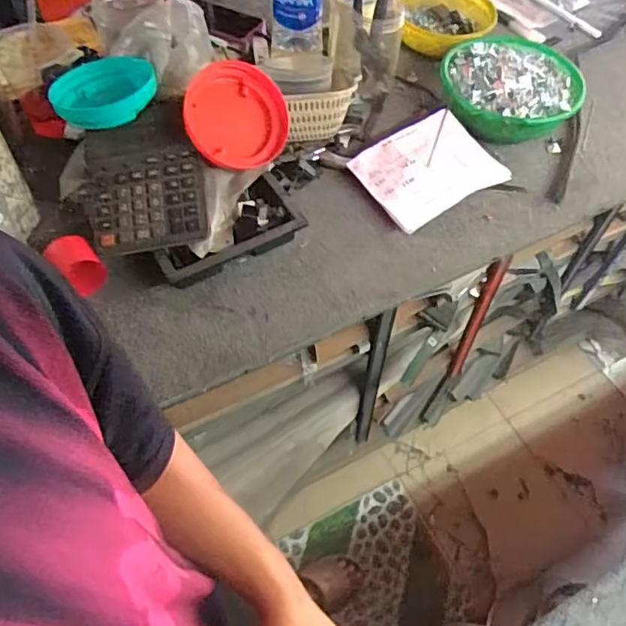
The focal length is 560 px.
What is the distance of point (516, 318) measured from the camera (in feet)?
4.159

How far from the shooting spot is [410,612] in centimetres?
138.9

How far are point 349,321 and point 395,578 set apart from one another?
39.11 inches

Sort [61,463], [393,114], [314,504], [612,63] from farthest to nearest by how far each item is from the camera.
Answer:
[314,504]
[612,63]
[393,114]
[61,463]

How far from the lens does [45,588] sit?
0.845ft

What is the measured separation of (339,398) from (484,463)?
71.8 cm

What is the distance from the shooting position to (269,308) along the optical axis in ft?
2.438

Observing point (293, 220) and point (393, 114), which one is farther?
point (393, 114)

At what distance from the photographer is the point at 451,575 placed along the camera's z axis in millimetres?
1476

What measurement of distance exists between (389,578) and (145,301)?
1.088 m

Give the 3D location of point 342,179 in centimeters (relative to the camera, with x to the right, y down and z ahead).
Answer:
(4.6, -20.7, 87.1)

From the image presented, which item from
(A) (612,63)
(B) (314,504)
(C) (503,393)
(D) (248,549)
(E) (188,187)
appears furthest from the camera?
(C) (503,393)

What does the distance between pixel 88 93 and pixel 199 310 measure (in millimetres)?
353

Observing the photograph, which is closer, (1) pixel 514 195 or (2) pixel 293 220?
(2) pixel 293 220

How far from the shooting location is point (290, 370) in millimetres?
946

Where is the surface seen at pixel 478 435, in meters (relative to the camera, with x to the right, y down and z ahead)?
(0.501, 0.371, 1.694)

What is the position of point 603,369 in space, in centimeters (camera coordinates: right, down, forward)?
(94.8, 18.5, 183.0)

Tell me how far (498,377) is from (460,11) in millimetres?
980

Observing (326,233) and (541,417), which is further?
(541,417)

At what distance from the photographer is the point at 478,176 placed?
81.9 cm

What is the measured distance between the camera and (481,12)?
3.612 feet

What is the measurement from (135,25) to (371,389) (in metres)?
0.790

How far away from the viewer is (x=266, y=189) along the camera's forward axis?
79.9 cm
